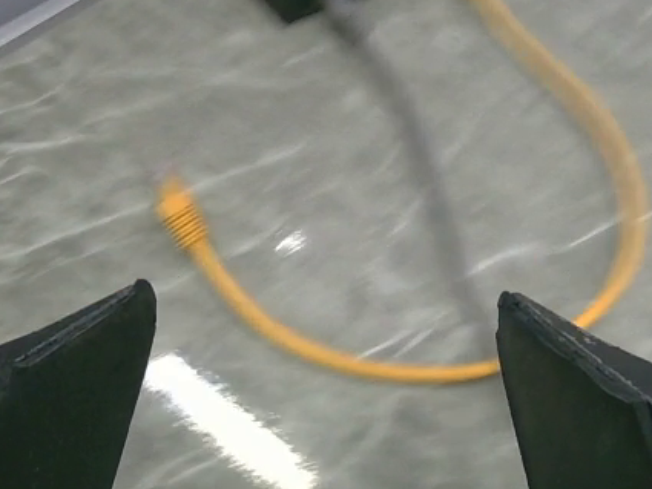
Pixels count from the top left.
Where along the depth axis is point 80,109, counting from the camera? [cm] A rough figure will do.
27

What depth does the camera see point 622,269 at? [cm] A rough figure will do.
27

Camera-to-point 138,232 range? [cm] A rough figure will do.
25

How far is point 118,42 from where the picture was taken? [cm] A rough figure will do.
29

